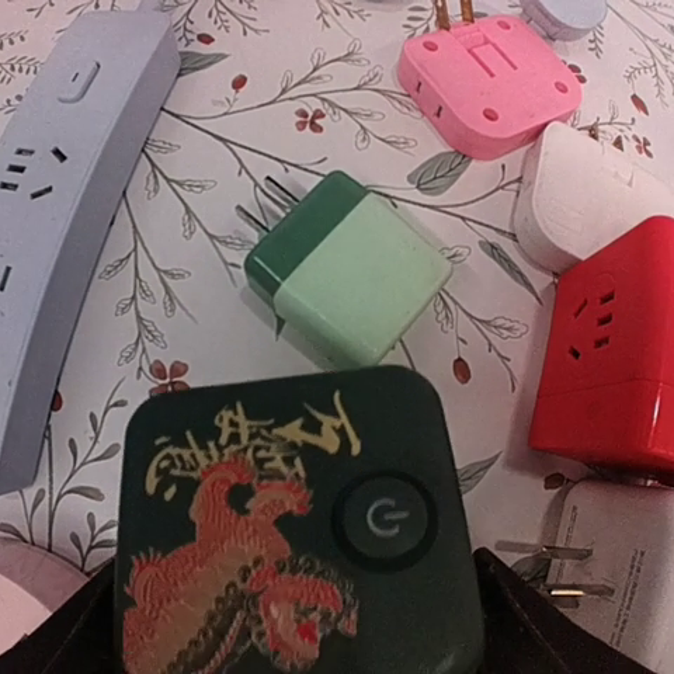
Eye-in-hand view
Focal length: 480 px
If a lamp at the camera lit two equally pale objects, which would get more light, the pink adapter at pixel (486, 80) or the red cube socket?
the red cube socket
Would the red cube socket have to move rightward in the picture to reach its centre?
no
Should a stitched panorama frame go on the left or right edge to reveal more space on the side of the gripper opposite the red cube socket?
left
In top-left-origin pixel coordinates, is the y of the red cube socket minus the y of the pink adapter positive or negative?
positive
